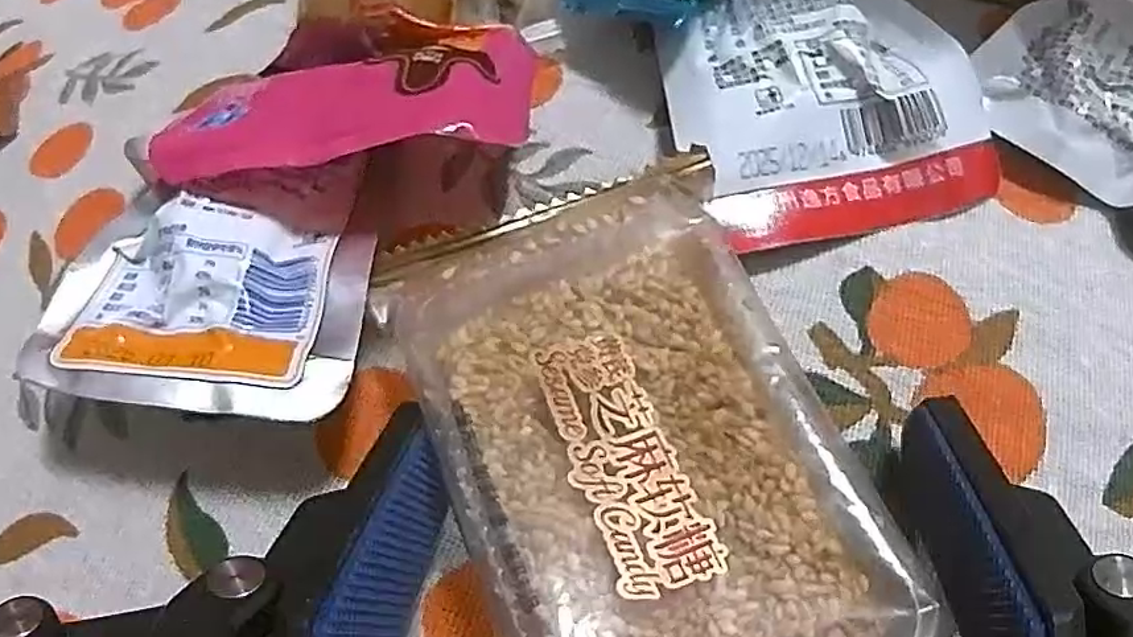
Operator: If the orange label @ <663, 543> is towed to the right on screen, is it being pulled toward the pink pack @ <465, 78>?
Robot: no
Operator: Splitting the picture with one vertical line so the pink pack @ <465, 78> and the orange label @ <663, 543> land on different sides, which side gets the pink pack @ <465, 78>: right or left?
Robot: left
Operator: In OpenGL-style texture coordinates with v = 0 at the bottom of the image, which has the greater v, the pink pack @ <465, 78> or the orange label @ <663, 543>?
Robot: the pink pack
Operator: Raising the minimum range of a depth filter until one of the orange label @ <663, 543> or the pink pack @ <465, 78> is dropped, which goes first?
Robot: the orange label
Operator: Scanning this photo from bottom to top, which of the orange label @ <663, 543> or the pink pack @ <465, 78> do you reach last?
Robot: the pink pack
